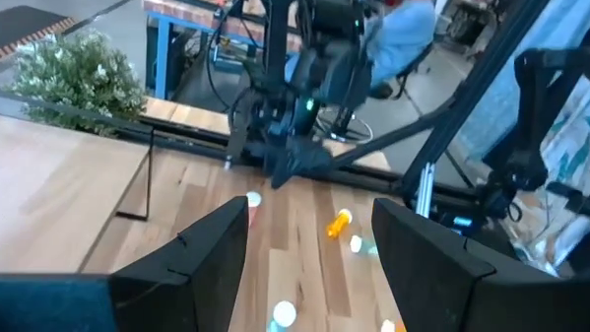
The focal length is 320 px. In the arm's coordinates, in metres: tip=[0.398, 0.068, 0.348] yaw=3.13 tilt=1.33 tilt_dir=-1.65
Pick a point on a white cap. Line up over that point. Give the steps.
White cap: at (284, 312)
Spot straight below the gripper: below the image
Error right in the image ≈ 0.063 m
Error up in the image ≈ 0.137 m
Image right, in the arm's axes = (cos(yaw), sin(yaw)) = (cos(3.13), sin(3.13)) = (-1.000, 0.012)
Image up, in the arm's axes = (-sin(yaw), cos(yaw)) = (-0.012, -1.000)
Move = error right * image right + error up * image up = 0.063 * (-1.000, 0.012) + 0.137 * (-0.012, -1.000) = (-0.065, -0.136) m
New position = tip + move = (0.398, 0.068) + (-0.065, -0.136) = (0.333, -0.068) m
Distance to move = sqrt((-0.065)^2 + (-0.136)^2) = 0.151 m
Lined up to begin with (within 0.02 m)? 0.151 >= 0.02, so no
